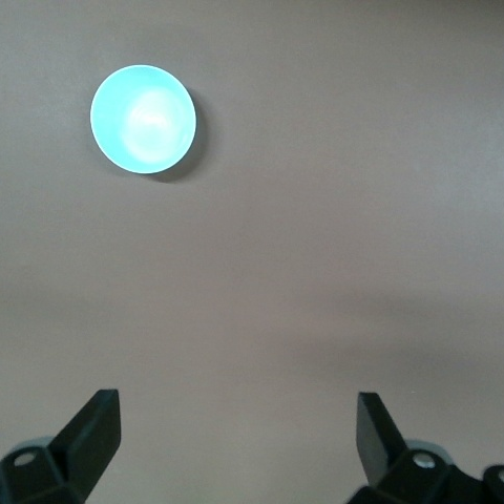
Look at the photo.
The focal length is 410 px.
What lateral offset separates the blue bowl @ x=142, y=114 from the gripper's fingertips? Answer: 14.2 cm to the left
How much more forward travel do the fingers need to be level with the blue bowl @ x=142, y=114? Answer: 35.8 cm
in gripper-cam coordinates, is the blue bowl @ x=142, y=114 an up move or a down move? Answer: Up
